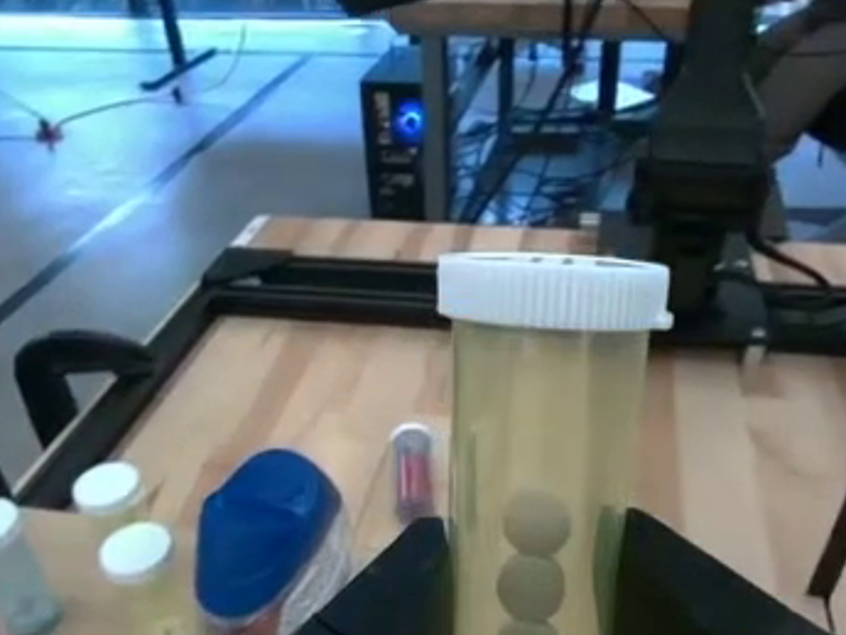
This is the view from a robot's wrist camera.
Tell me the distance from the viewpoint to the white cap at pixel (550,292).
8.2 centimetres
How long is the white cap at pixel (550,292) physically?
2.5 centimetres
